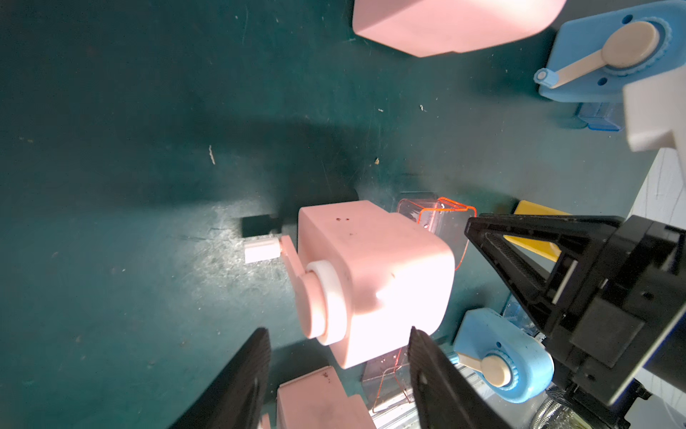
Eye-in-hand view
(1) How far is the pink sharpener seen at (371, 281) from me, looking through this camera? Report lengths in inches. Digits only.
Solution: 3.9
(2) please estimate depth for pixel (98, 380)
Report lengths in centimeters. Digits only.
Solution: 13.2
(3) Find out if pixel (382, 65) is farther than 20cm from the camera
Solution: No
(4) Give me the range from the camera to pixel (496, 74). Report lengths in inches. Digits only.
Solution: 7.6
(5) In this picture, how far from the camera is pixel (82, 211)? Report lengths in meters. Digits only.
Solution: 0.107
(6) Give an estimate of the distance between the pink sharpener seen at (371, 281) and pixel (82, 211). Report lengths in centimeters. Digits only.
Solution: 13.1
